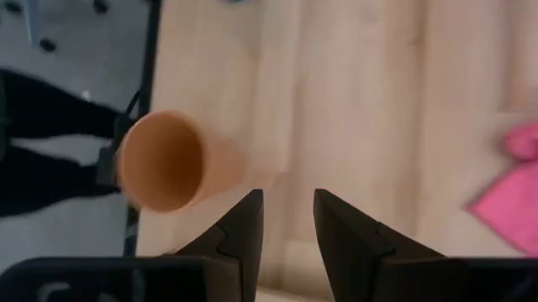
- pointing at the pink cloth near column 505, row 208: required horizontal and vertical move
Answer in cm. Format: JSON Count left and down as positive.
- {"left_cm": -21.7, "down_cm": 8.4}
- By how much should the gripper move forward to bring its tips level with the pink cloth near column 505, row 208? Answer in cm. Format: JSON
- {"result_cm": 12.8}
